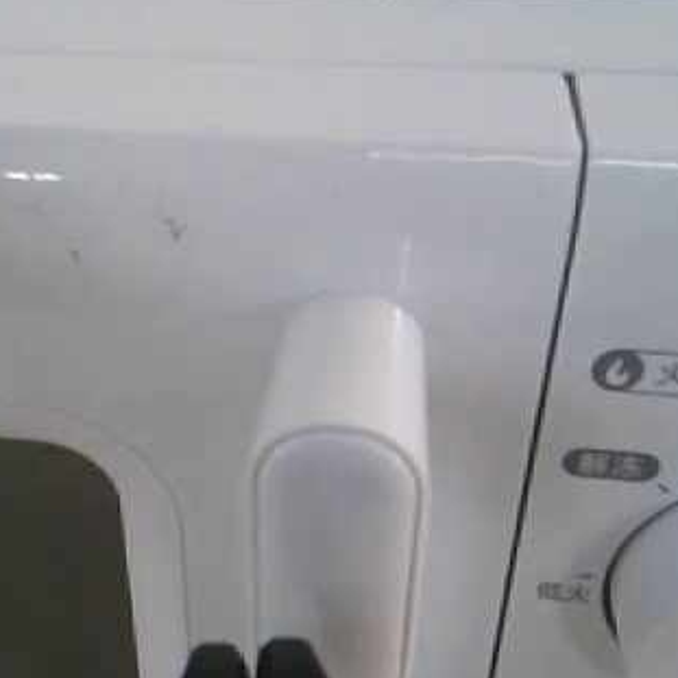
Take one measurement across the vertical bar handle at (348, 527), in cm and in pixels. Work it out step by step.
Actual span ≈ 2.1 cm
Opposite edges: (251, 521), (420, 533)
Apparent span = √((420 - 251)² + (533 - 521)²) = 169 px
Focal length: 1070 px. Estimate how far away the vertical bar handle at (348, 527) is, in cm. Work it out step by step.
Depth = focal length · actual span / apparent span = 1070 · 2.1 / 169 = 13.3 cm
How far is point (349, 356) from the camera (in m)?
0.13
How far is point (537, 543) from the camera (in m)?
0.16
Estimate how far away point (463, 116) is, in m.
0.14
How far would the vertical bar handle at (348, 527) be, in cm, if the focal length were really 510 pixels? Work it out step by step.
Depth = focal length · actual span / apparent span = 510 · 2.1 / 169 = 6.3 cm
